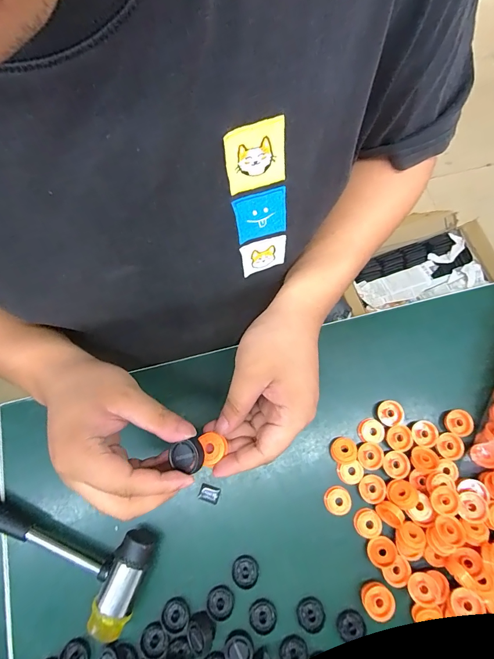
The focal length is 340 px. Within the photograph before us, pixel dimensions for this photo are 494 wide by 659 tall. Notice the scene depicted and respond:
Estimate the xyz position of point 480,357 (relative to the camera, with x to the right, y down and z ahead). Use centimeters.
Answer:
(25.7, 3.1, 37.9)

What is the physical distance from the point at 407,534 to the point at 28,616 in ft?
1.196

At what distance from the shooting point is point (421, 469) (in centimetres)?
33.5

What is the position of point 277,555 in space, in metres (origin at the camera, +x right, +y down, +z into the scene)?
(0.030, 0.219, 0.334)

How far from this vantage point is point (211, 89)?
0.541ft

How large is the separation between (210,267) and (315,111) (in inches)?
4.88

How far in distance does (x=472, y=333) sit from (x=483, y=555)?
217 mm

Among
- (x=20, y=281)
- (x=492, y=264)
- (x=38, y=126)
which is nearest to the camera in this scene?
(x=38, y=126)

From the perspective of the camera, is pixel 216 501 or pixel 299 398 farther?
pixel 216 501

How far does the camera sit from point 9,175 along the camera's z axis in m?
0.175

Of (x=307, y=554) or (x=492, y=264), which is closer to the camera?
(x=307, y=554)

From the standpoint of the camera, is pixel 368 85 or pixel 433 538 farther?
pixel 433 538

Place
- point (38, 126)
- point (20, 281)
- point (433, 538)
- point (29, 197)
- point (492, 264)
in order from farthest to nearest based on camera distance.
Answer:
point (492, 264) > point (433, 538) > point (20, 281) > point (29, 197) > point (38, 126)

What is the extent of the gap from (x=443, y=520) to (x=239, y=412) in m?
0.222

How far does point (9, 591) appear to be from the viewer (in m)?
0.327

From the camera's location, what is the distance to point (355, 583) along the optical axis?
32.4cm

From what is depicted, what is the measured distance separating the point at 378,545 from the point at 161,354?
0.279m

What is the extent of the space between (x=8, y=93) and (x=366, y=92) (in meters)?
0.184

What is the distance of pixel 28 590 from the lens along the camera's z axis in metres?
0.335

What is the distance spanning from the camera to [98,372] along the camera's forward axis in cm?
25.7

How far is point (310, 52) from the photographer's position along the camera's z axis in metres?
0.169

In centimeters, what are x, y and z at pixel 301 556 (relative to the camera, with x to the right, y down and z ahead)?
(5.3, 22.1, 33.5)

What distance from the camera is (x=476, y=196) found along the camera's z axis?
52.03 inches
